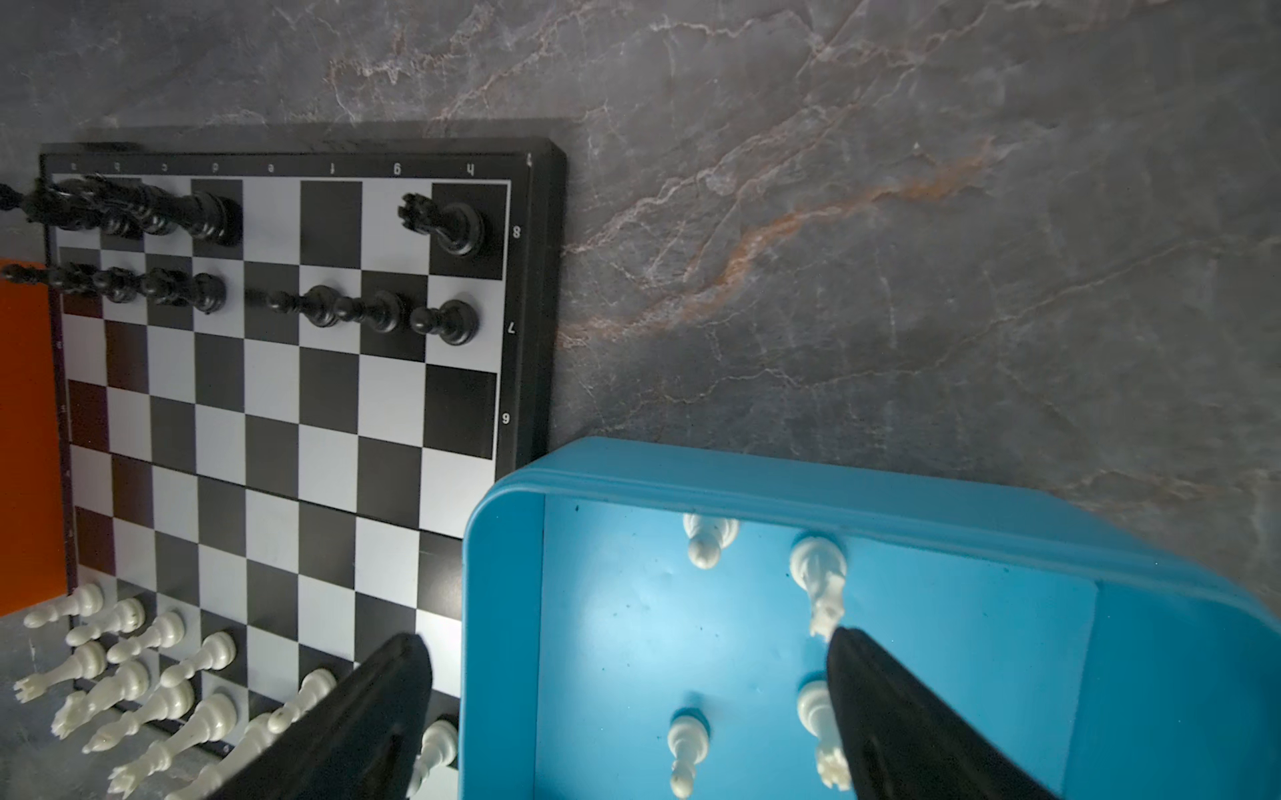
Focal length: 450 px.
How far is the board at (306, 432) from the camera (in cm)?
18.4
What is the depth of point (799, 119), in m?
0.15
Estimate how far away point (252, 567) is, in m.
0.21
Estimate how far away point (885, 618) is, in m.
0.15
